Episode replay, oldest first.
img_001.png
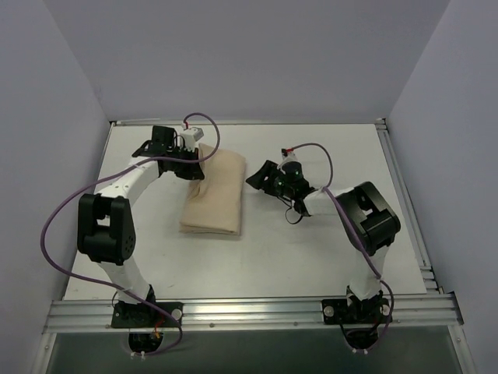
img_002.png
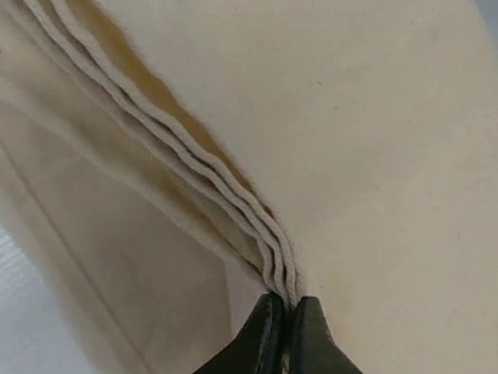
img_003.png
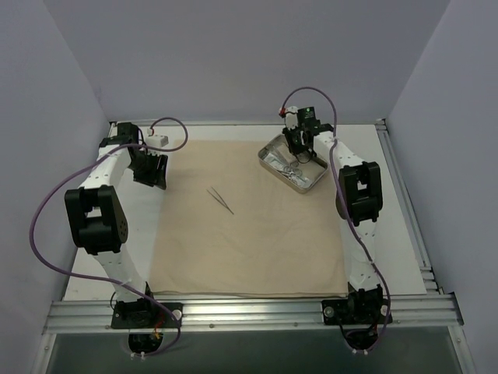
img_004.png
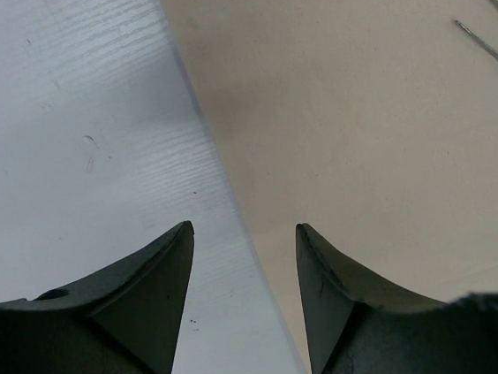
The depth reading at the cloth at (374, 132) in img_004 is 22.1 cm.
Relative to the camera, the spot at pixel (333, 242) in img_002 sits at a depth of 23.2 cm.
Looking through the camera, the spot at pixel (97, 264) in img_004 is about 23.7 cm away.
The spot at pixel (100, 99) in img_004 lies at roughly 19.0 cm from the camera.
